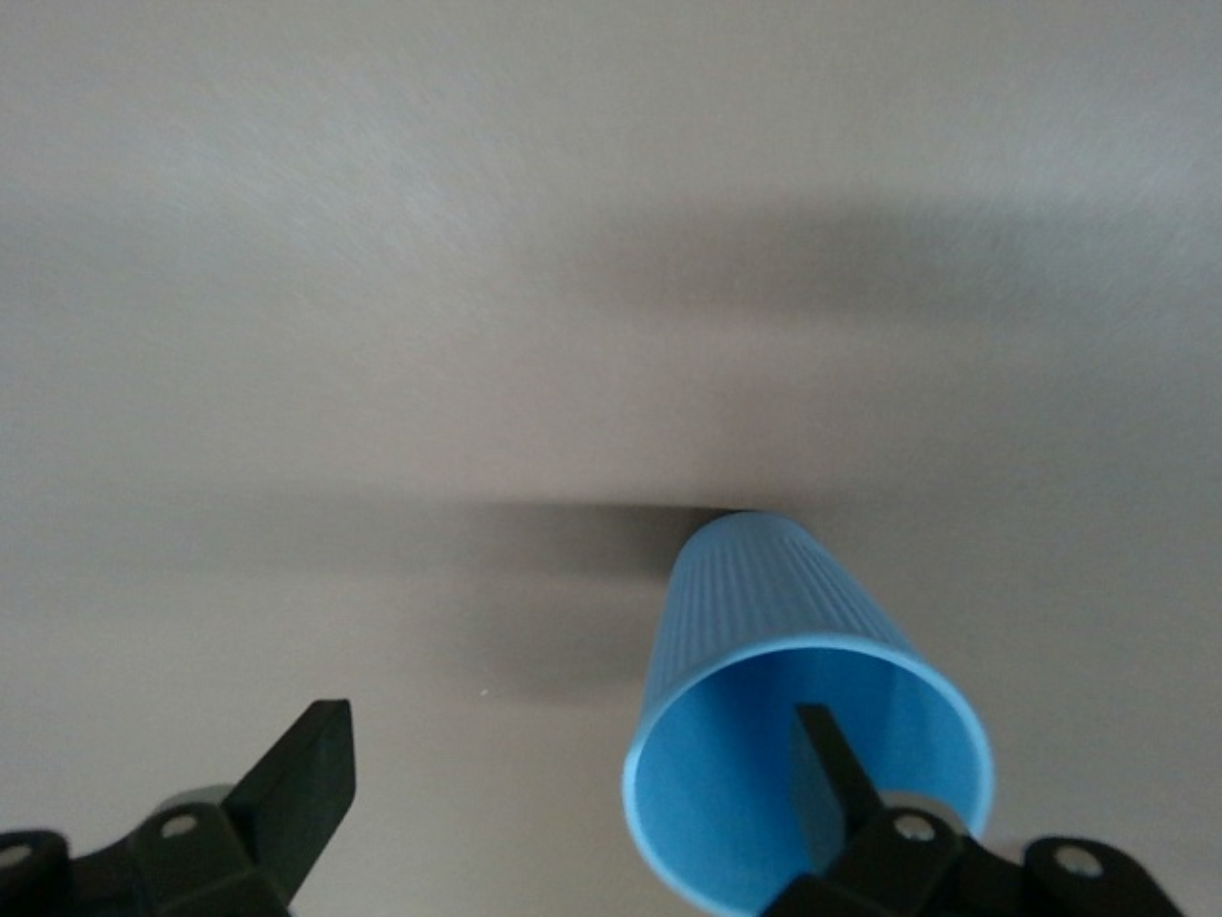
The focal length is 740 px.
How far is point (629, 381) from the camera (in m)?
0.243
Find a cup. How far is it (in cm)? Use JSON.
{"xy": [766, 631], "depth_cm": 15.5}
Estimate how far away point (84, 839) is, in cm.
30.9
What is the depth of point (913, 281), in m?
0.231
